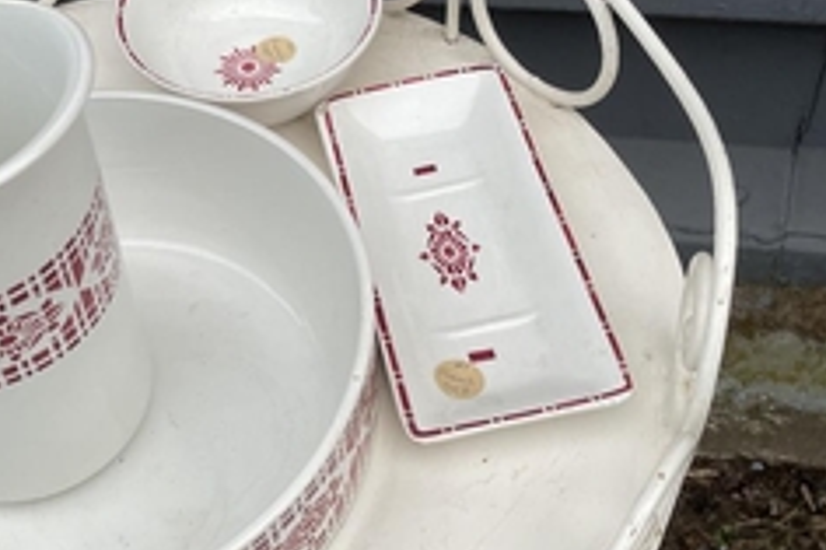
distance from camera to the ceramic bowl with red pattern located at (x=152, y=506)?
Answer:
About 92.4 cm.
Test: the rectangular ceramic tray located at (x=470, y=257) width greater than 20 cm? Reply YES or NO.
Answer:
NO.
